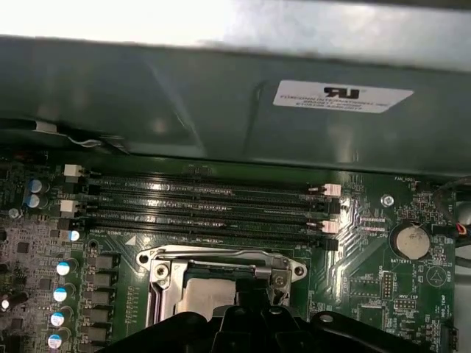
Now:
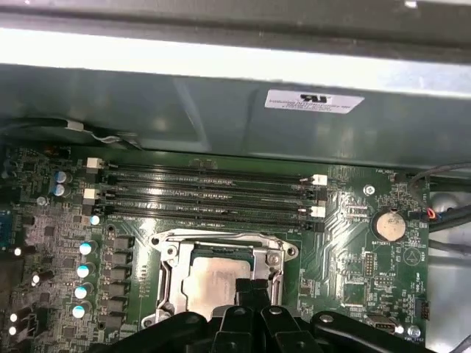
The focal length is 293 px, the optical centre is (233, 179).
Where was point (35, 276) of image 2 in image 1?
[4, 301]
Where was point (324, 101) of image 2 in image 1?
[355, 96]
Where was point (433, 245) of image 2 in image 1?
[460, 262]
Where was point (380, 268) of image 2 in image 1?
[400, 290]
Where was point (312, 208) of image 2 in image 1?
[323, 222]
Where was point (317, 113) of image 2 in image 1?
[341, 113]
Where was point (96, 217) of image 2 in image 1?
[76, 232]
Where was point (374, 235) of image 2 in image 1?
[394, 252]
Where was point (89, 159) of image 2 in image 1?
[66, 166]
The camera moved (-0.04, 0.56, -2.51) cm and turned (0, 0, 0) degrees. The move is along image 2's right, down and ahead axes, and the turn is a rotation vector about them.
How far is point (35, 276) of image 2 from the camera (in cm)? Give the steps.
Same point in image 1: (4, 301)
Lens distortion: small
With the camera's turn undone = (4, 301) rotated by (0, 0, 0) degrees = (4, 301)
Parallax in x = 4 − 35 = -31 px
Pixels from centre = 4 − 233 = -229 px
Depth = (focal length × move right − pixels from centre × move ahead) / parallax = (293 × (-0.04) − (-229) × (-2.51)) / (-31) = (-11.72 − 574.79) / (-31) = -586.51 / (-31) = 18.9 cm
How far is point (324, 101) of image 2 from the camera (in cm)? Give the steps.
Same point in image 1: (355, 96)
Lens distortion: small
With the camera's turn undone = (355, 96) rotated by (0, 0, 0) degrees = (355, 96)
Parallax in x = 355 − 324 = 31 px
Pixels from centre = 355 − 233 = 122 px
Depth = (focal length × move right − pixels from centre × move ahead) / parallax = (293 × (-0.04) − 122 × (-2.51)) / 31 = (-11.72 − (-306.22)) / 31 = 294.5 / 31 = 9.5 cm
